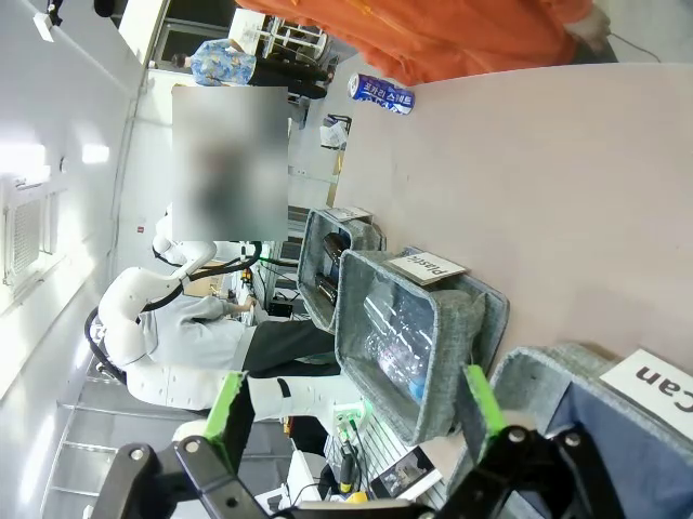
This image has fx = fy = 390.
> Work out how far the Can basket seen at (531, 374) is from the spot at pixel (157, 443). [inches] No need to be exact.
I'd say 159 inches.
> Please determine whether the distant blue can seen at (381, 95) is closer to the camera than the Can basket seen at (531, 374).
No
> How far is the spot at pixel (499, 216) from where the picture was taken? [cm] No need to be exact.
That's 49 centimeters.
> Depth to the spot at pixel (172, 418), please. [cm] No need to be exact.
Its depth is about 383 centimeters.
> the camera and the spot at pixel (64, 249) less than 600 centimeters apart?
Yes
